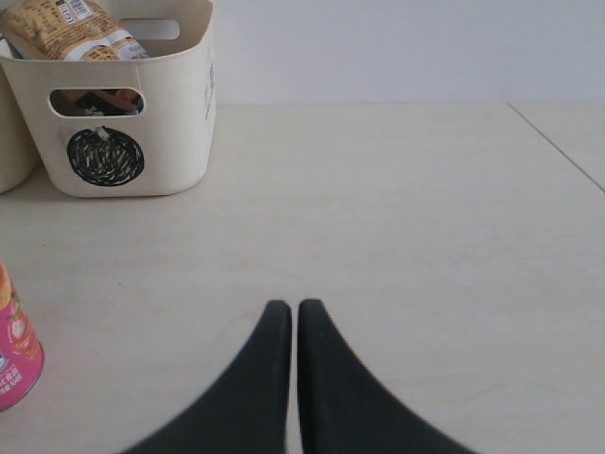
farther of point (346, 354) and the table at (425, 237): The table at (425, 237)
